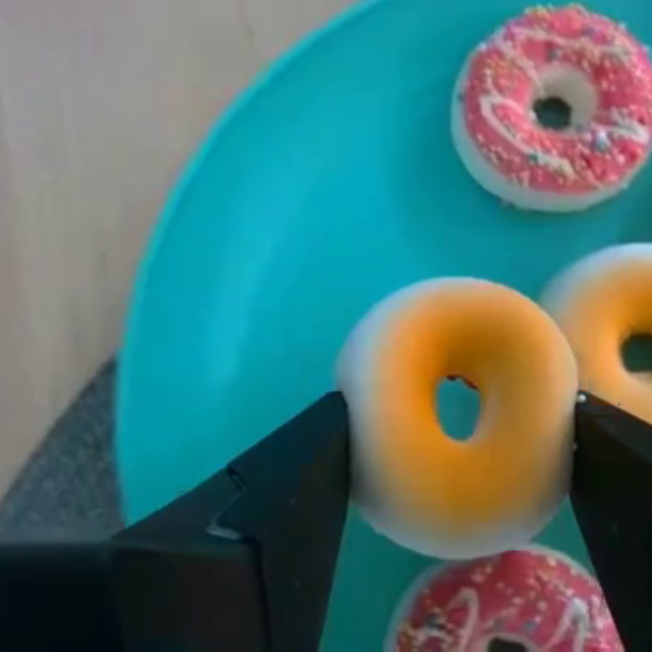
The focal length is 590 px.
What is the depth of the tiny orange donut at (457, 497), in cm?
10.4
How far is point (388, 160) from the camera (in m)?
0.152
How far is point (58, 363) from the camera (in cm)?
15.3
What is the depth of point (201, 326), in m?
0.134
